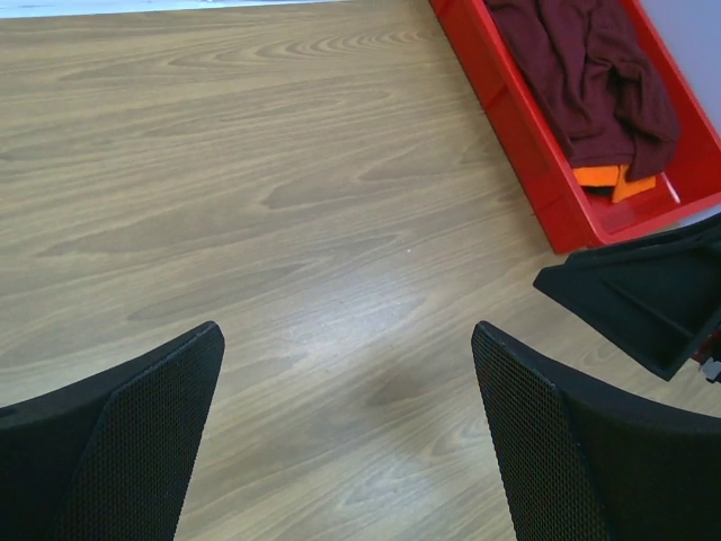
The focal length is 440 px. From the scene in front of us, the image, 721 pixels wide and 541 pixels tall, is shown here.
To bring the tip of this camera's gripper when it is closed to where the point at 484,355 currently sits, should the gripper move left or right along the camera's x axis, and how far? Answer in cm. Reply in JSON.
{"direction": "right", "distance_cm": 4.4}

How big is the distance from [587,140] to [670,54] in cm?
24.5

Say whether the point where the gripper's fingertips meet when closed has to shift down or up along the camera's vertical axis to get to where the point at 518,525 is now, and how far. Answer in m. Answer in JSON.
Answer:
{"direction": "down", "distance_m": 0.043}

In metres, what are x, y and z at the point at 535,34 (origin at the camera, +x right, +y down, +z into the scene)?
(0.203, -0.285, 0.515)

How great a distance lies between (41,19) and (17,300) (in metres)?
0.272

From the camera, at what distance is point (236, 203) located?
420mm

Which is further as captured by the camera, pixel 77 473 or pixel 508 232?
pixel 508 232

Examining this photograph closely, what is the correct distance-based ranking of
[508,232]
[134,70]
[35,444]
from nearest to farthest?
[35,444] → [134,70] → [508,232]

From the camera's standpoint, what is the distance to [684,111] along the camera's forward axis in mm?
594

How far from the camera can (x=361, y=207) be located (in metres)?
0.462

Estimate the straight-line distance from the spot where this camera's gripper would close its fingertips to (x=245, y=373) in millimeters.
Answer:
256

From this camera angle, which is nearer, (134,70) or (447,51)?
(134,70)

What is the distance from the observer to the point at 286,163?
1.474 ft

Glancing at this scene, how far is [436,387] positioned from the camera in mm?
429

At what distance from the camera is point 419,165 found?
50.2cm

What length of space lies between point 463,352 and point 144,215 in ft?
1.082

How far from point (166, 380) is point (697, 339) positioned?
8.39 inches

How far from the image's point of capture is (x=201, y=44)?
459 millimetres

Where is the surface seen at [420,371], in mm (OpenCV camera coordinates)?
(56, 93, 429)

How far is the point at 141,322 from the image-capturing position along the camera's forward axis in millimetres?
363

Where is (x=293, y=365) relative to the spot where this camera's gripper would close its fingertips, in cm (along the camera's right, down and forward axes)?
(-5.6, 6.1, 24.3)

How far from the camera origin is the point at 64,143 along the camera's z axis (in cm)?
38.6

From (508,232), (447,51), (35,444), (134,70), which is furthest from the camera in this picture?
(447,51)

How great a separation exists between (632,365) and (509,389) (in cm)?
49.7

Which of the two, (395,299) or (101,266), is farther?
(395,299)

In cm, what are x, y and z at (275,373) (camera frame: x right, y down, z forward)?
(-7.7, 8.5, 38.5)

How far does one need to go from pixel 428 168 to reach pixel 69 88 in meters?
0.364
